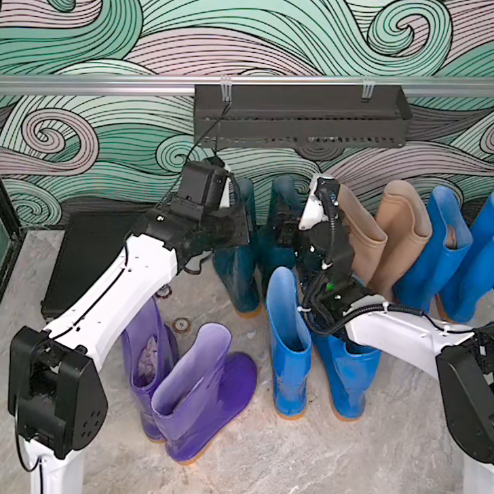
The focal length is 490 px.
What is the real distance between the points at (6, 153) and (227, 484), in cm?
84.8
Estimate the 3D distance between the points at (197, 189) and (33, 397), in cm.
32.9
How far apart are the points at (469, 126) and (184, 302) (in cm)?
72.8
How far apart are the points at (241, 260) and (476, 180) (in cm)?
66.6
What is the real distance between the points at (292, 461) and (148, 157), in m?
0.715
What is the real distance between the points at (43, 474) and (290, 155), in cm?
85.3
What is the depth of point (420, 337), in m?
0.580
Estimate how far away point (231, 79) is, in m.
0.968
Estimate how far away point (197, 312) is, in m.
1.074
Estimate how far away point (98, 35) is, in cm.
91.9
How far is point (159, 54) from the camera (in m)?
0.950
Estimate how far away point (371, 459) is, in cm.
87.3
